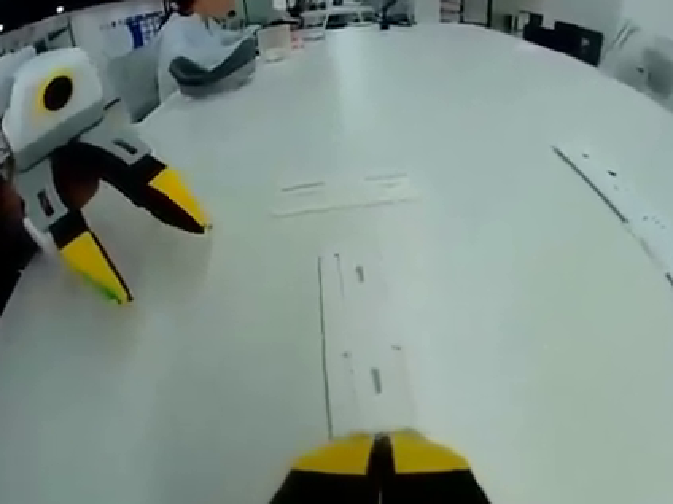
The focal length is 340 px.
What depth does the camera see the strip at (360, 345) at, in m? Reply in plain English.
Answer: I'd say 0.151 m.
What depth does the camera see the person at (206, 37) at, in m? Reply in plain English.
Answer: I'd say 1.076 m.
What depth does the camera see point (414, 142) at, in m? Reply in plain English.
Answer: I'd say 0.297 m.
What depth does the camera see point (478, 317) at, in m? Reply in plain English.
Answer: I'd say 0.153 m.
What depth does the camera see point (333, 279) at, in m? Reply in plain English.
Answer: I'd say 0.183 m.
